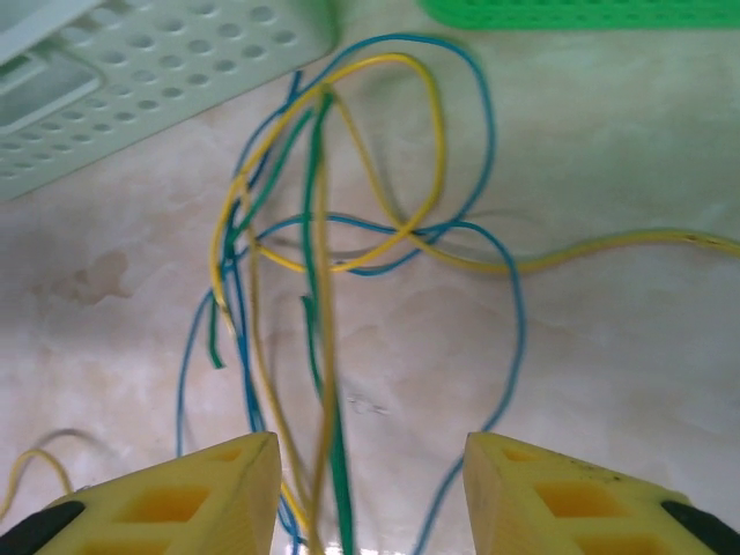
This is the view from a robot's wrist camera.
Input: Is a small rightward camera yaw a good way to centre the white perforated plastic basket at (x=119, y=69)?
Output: No
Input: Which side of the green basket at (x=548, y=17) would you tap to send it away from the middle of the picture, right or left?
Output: Left
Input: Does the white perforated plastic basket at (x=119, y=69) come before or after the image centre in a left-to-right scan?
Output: Before
